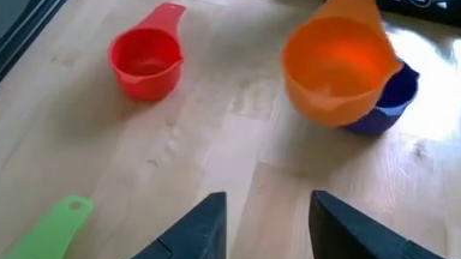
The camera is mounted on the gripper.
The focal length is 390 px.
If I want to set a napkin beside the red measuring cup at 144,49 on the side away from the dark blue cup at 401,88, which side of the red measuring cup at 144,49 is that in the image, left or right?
Left
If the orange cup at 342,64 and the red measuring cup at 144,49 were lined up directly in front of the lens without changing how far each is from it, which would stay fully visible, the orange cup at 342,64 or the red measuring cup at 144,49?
The orange cup
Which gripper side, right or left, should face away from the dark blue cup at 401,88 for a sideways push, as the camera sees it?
Left
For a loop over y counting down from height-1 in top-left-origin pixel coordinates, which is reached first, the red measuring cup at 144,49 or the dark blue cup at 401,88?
The dark blue cup
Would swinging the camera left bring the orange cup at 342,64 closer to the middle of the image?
No
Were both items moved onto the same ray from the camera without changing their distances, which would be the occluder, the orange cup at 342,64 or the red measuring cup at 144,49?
The orange cup
